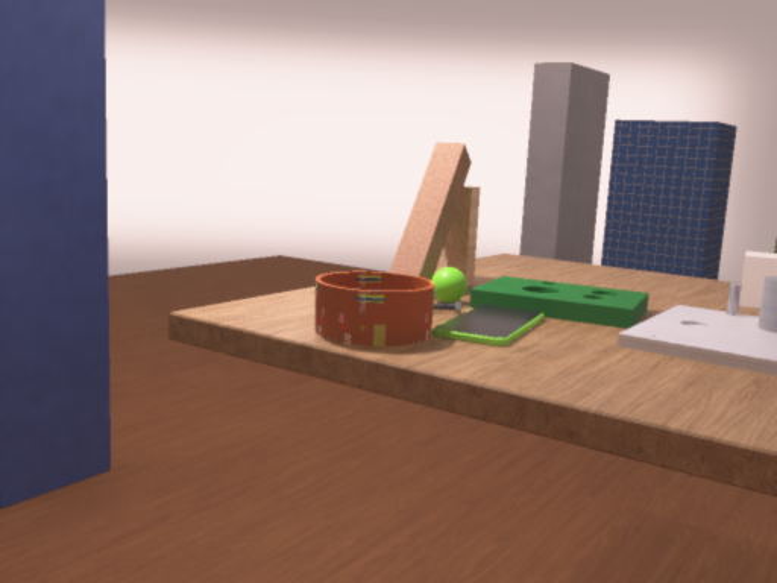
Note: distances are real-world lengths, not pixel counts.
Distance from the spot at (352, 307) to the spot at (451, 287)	9.2 inches
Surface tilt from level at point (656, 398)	0 degrees
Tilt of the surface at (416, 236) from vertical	38 degrees
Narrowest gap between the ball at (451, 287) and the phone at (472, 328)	1.4 inches
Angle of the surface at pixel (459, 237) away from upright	0 degrees
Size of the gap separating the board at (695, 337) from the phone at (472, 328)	3.6 inches
